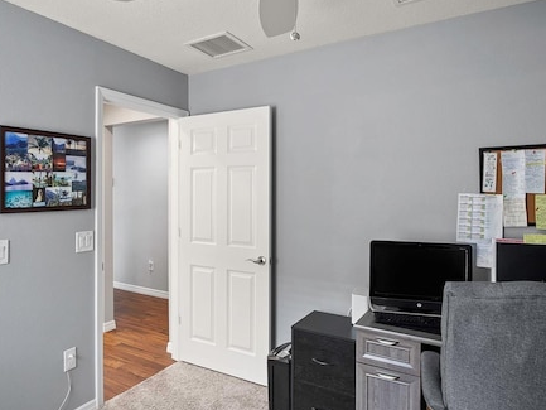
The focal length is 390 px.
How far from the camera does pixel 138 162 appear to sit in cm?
540

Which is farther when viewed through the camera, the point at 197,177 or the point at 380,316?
the point at 197,177

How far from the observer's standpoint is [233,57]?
3018 millimetres

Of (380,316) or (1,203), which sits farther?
(380,316)

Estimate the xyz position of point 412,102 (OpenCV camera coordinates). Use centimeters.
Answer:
(90, -67, 267)

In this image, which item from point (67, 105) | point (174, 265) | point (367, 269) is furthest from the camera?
point (174, 265)

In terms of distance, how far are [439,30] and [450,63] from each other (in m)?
0.23

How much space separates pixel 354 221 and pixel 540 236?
1.01 meters

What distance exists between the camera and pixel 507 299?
138cm

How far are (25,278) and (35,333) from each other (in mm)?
349

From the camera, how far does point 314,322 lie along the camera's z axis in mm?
2643

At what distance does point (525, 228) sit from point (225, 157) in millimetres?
2010

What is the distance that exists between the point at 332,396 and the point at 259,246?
1.12 metres

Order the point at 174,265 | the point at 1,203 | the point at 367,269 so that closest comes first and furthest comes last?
the point at 1,203
the point at 367,269
the point at 174,265

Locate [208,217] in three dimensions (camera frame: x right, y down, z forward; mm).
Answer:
(-547, 105, 3185)

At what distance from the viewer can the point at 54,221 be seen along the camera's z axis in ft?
7.39

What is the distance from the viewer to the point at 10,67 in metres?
2.00

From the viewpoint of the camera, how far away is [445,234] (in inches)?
101

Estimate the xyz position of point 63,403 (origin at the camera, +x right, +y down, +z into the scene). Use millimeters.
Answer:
(-1331, 1259, 2310)

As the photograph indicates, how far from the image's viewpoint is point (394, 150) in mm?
2716

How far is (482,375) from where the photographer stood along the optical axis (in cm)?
142

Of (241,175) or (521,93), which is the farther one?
(241,175)

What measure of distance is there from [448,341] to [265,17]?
1.45 metres
